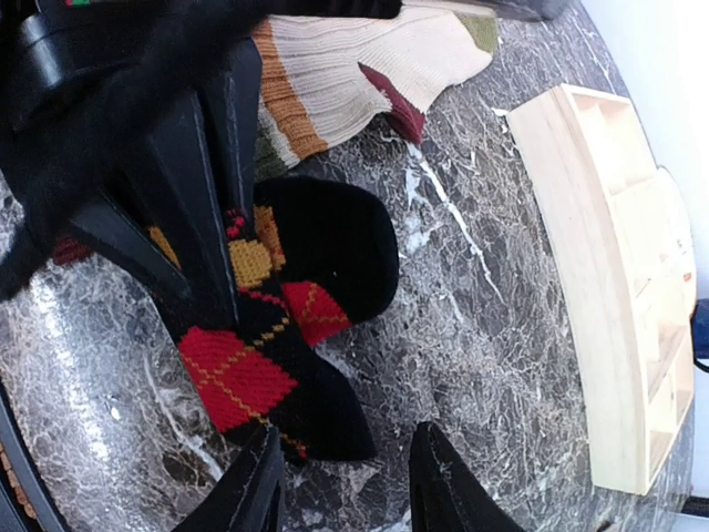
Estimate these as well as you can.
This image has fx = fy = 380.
I wonder if the surface at (644,106) is further away from the camera than the beige striped sock at (355,67). Answer yes or no.
yes
Depth reading at the surface at (324,511), in inches?
approx. 5.7 inches
Which is at a greater distance from the camera, the surface at (236,391) or the surface at (464,288)?
the surface at (464,288)
Depth comparison between the surface at (151,397) and the surface at (387,334): which is farther?
the surface at (387,334)
So how far is the beige striped sock at (355,67) from the surface at (324,511), in inches?
approx. 8.5 inches
